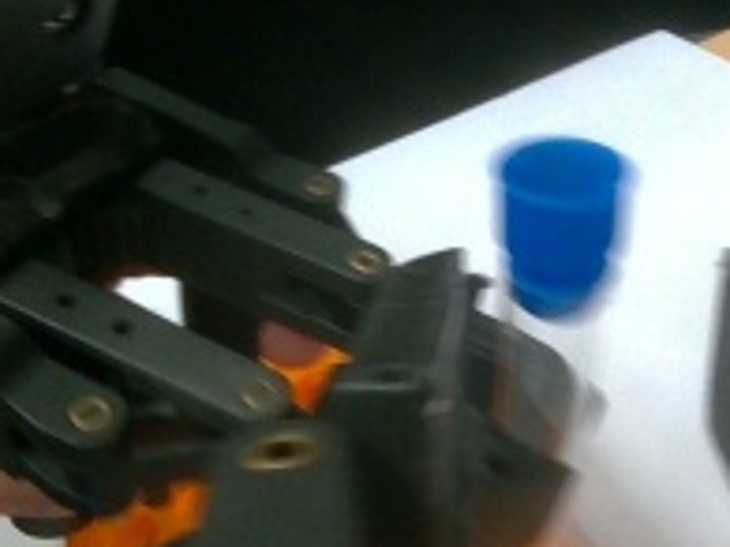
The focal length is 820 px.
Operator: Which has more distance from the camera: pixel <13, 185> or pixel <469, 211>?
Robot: Pixel <469, 211>
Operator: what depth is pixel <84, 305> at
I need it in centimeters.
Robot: Around 13.9 cm
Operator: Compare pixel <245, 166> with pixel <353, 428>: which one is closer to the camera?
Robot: Pixel <353, 428>
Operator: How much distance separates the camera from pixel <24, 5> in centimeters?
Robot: Around 14.7 cm
